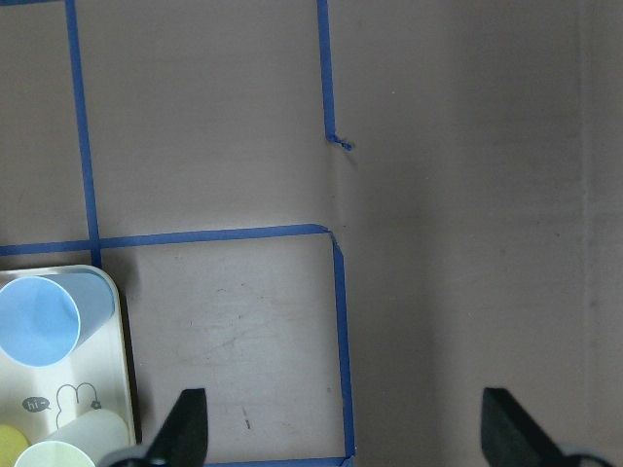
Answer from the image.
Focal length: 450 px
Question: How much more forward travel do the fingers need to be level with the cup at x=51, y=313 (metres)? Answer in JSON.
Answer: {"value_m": 0.269}

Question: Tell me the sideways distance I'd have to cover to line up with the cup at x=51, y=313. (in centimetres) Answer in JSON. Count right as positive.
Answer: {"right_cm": -26.8}

